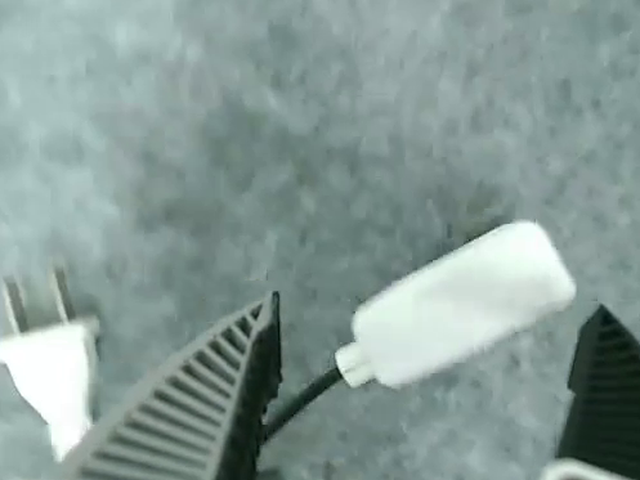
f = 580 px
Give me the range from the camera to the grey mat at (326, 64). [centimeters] 17.1 centimeters
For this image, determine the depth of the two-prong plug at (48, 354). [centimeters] 16.6 centimeters
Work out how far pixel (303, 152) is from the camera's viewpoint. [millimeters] 170 millimeters
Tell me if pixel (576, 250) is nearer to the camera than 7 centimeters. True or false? false
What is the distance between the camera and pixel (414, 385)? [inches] 6.3 inches
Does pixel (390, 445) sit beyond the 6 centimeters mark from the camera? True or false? true
